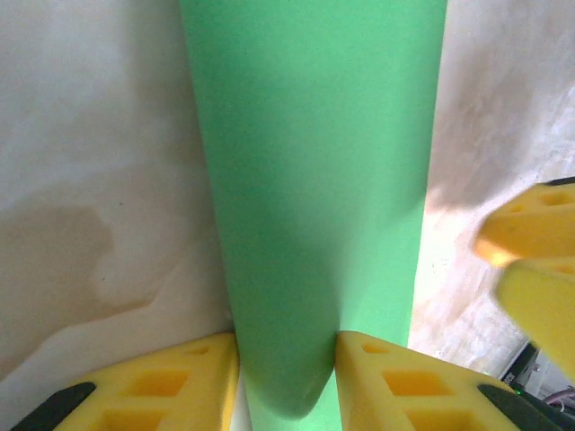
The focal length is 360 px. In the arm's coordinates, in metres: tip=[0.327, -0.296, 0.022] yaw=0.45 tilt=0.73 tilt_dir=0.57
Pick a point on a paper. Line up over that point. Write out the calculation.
Paper: at (314, 180)
Going straight down, the gripper lands at: (284, 347)
Offset right in the picture ≈ 0.002 m
Offset up in the picture ≈ 0.047 m
Picture right, in the arm's axes = (cos(yaw), sin(yaw)) = (cos(0.45), sin(0.45)) = (0.900, 0.435)
Picture up, in the arm's axes = (-sin(yaw), cos(yaw)) = (-0.435, 0.900)
Move = offset right * picture right + offset up * picture up = 0.002 * (0.900, 0.435) + 0.047 * (-0.435, 0.900) = (-0.019, 0.043) m
New position = tip + move = (0.327, -0.296) + (-0.019, 0.043) = (0.308, -0.253) m
Distance to move = sqrt((-0.019)^2 + 0.043^2) = 0.047 m
Lined up to begin with (within 0.02 m)? 0.047 >= 0.02, so no
